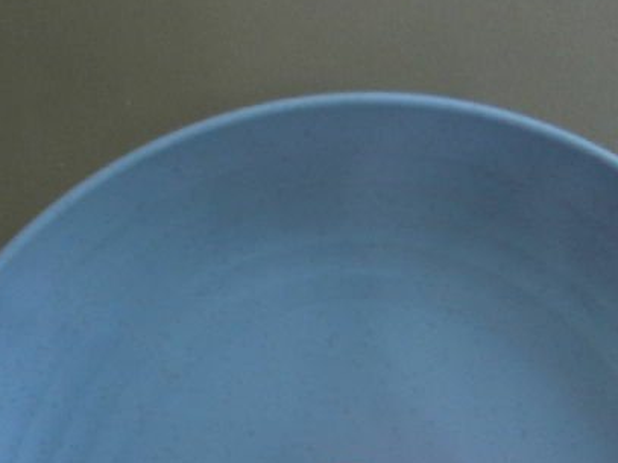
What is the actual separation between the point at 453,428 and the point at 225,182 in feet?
0.280

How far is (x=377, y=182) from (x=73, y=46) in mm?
94

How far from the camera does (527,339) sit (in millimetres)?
184

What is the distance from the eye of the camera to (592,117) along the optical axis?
0.650 feet

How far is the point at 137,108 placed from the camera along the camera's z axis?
0.193 m

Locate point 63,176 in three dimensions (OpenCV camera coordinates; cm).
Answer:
(-6.7, -1.5, 19.0)

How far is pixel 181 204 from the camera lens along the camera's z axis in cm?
16.7

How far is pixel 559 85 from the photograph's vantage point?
199mm

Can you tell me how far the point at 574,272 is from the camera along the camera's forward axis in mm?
180

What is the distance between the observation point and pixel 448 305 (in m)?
0.184

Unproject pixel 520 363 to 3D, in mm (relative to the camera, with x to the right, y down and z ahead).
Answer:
(55, 34, 184)

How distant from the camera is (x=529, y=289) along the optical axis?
183 millimetres

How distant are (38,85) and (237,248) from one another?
0.074 m

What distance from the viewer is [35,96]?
0.193 m

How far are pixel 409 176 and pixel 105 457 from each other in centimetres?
10.4

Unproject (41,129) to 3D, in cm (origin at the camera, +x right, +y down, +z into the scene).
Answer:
(-7.4, -2.8, 19.2)

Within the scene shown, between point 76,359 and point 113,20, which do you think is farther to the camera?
point 113,20

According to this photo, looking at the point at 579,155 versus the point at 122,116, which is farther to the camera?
the point at 122,116

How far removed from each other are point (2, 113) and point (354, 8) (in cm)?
10.2

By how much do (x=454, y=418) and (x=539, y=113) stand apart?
8.7 cm
